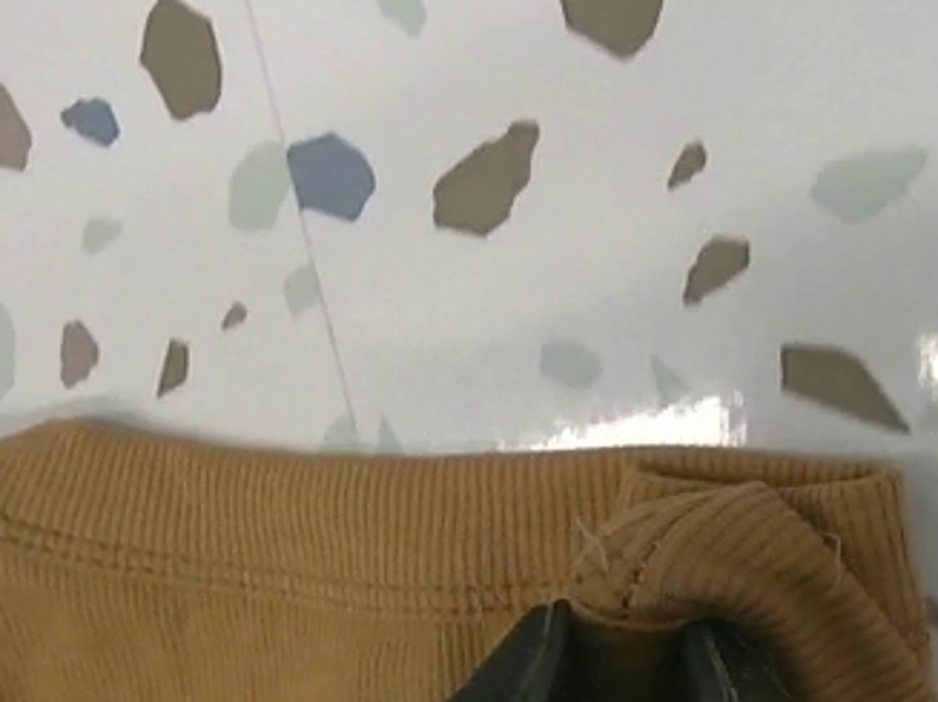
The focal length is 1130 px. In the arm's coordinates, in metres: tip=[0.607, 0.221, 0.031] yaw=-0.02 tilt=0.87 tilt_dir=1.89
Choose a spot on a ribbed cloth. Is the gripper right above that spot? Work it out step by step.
Ribbed cloth: at (84, 617)
Going straight down, the gripper lands at: (623, 634)
Error right in the image ≈ -0.097 m
Error up in the image ≈ -0.005 m
Image right, in the arm's axes = (cos(yaw), sin(yaw)) = (cos(-0.02), sin(-0.02)) = (1.000, -0.020)
Image up, in the arm's axes = (-sin(yaw), cos(yaw)) = (0.020, 1.000)
Move = error right * image right + error up * image up = -0.097 * (1.000, -0.020) + (-0.005) * (0.020, 1.000) = (-0.097, -0.003) m
New position = tip + move = (0.607, 0.221) + (-0.097, -0.003) = (0.510, 0.218) m
Length of the move = sqrt((-0.097)^2 + (-0.003)^2) = 0.097 m
Lined up (within 0.02 m)? 0.097 >= 0.02, so no
